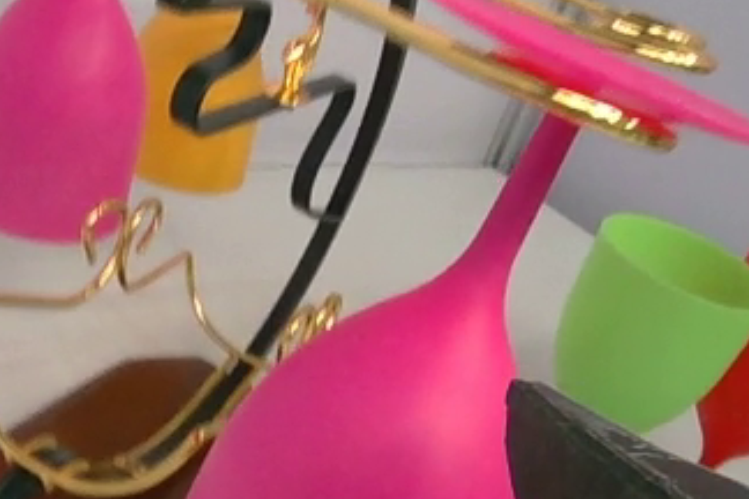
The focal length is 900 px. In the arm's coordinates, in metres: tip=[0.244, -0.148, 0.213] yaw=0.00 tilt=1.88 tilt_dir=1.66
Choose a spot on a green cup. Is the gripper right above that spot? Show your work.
Green cup: at (666, 306)
Going straight down, the gripper lands: below the picture
Offset right in the picture ≈ 0.208 m
Offset up in the picture ≈ 0.210 m
Picture right, in the arm's axes = (cos(yaw), sin(yaw)) = (cos(0.00), sin(0.00)) = (1.000, 0.000)
Picture up, in the arm's axes = (-sin(yaw), cos(yaw)) = (0.000, 1.000)
Move = offset right · picture right + offset up · picture up = 0.208 · (1.000, 0.000) + 0.210 · (0.000, 1.000) = (0.208, 0.210) m
Goal = tip + move = (0.244, -0.148) + (0.208, 0.210) = (0.452, 0.062) m
Length of the move = √(0.208² + 0.210²) = 0.296 m
Lined up (within 0.02 m)? 0.296 ≥ 0.02, so no
